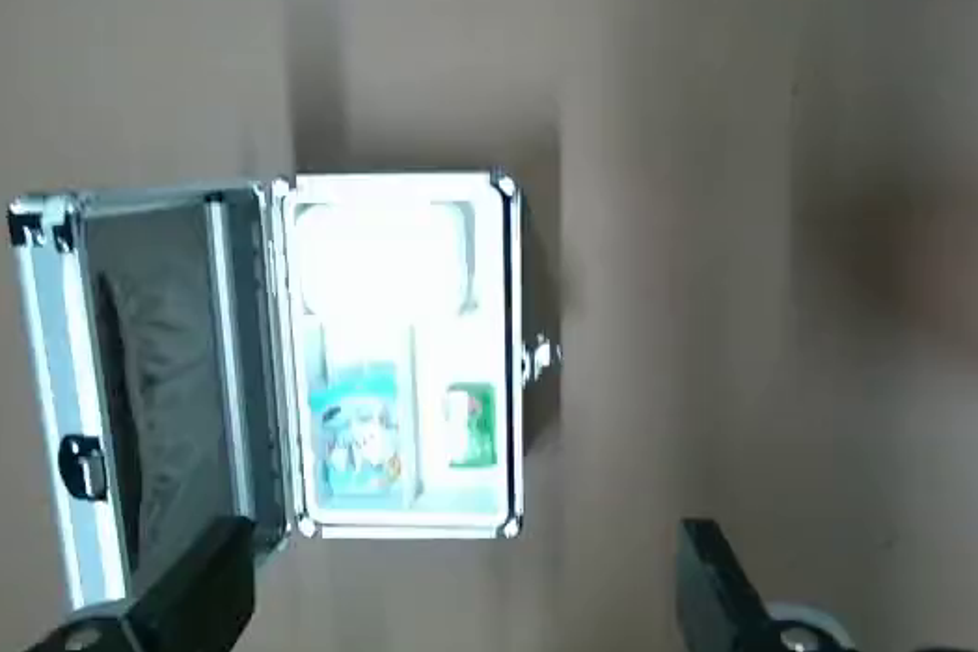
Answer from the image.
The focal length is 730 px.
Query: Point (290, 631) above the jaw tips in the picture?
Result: no
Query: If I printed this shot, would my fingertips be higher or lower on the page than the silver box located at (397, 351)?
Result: lower
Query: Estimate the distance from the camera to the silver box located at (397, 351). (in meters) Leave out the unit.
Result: 0.518
